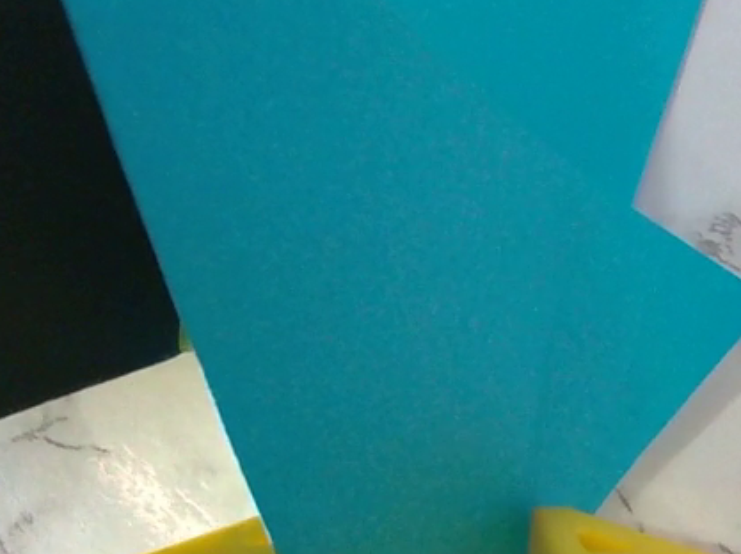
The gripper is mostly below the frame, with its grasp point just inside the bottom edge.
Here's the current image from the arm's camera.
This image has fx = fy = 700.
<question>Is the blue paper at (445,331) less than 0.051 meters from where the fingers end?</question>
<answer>Yes</answer>
